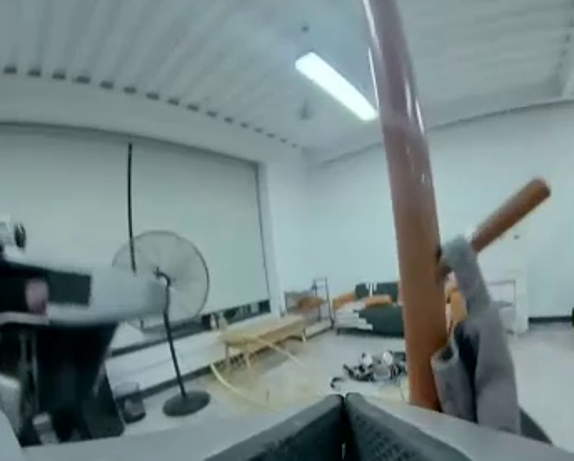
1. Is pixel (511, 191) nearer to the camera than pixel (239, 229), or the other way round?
Pixel (511, 191).
